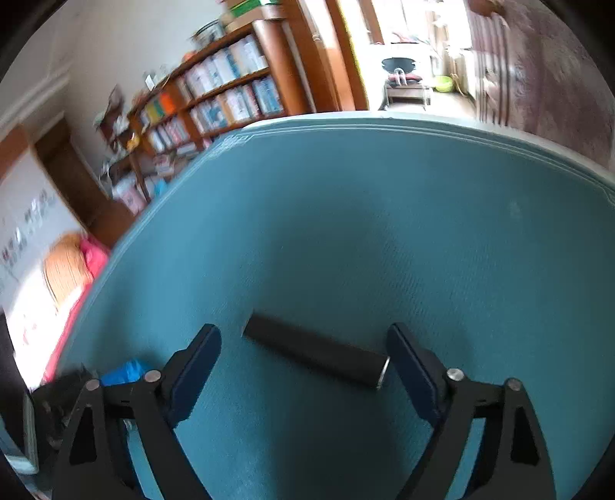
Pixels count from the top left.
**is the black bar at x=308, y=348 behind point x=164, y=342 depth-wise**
nope

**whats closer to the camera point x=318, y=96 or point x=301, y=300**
point x=301, y=300

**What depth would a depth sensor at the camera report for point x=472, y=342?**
9.8 cm

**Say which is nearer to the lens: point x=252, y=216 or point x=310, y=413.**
point x=310, y=413

